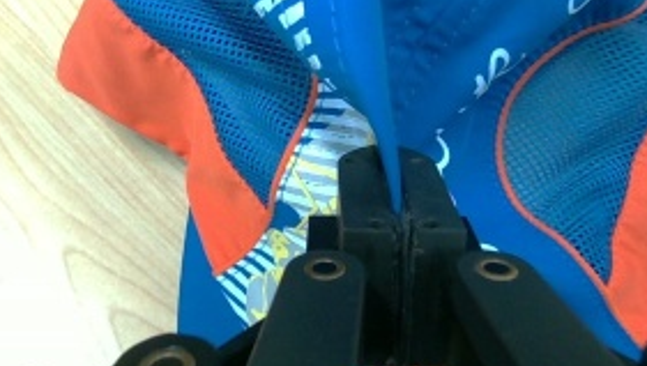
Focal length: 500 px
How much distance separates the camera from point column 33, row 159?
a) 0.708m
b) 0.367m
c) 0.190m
c

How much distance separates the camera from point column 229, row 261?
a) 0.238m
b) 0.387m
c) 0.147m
c

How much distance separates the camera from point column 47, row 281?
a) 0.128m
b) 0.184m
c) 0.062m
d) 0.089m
b

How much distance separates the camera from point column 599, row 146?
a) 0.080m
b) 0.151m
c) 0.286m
b

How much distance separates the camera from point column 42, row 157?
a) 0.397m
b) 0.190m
b

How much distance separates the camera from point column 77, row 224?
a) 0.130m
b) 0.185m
b

